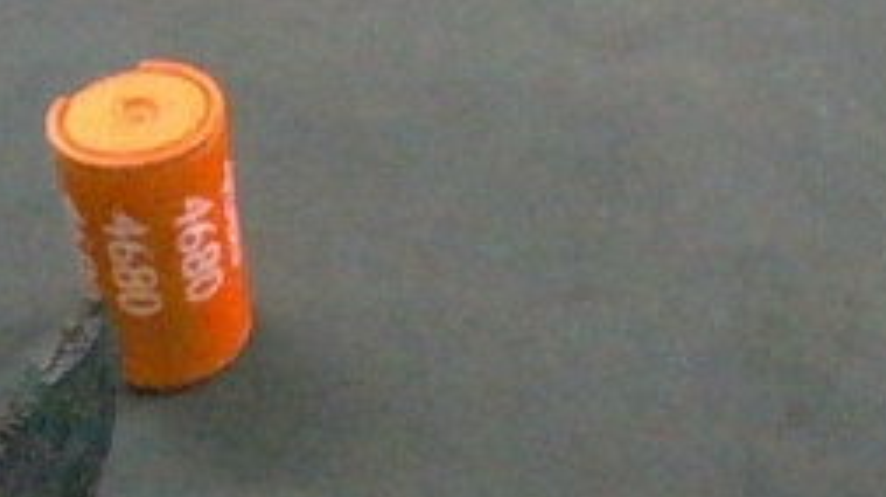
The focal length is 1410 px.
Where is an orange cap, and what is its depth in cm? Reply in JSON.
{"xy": [152, 225], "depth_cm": 36.2}
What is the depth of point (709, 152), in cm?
50.4
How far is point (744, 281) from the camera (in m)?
0.441
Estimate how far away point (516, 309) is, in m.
0.426
